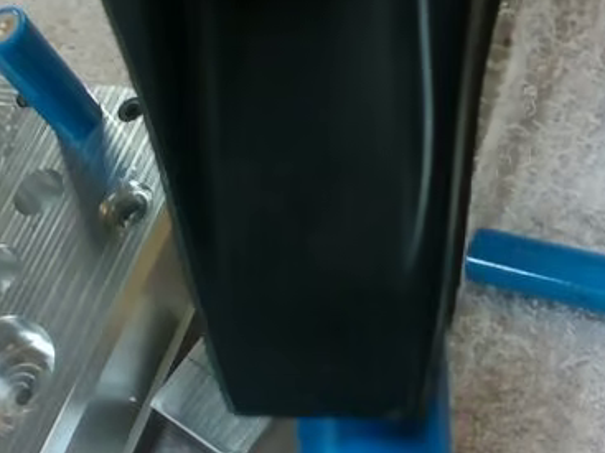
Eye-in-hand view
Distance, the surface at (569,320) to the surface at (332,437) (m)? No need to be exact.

Approximately 0.23 metres

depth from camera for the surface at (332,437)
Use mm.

Approximately 96 millimetres

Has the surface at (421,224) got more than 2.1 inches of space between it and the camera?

Yes

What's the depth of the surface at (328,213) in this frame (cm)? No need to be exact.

Approximately 10 centimetres

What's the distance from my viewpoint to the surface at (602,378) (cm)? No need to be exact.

Approximately 30 centimetres

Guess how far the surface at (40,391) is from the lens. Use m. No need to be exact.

Approximately 0.30 metres

